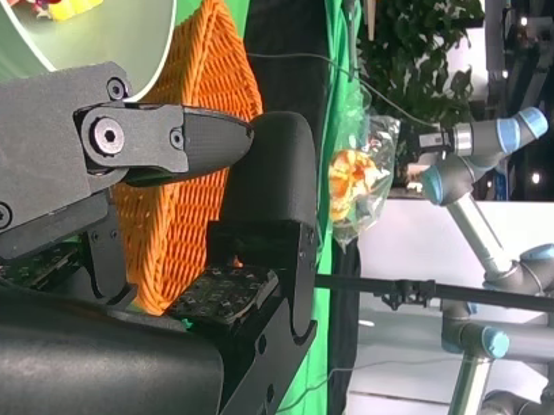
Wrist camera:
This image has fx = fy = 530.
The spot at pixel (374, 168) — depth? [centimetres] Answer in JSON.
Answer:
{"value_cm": 106.4}
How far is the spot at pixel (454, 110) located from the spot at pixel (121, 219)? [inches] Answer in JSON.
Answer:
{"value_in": 161.6}
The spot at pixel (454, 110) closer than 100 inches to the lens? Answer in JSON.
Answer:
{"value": false}
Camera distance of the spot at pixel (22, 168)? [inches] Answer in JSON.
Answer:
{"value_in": 3.8}
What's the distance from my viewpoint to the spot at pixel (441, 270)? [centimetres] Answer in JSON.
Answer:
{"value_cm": 199.4}
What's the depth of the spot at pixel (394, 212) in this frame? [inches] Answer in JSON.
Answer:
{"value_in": 82.8}
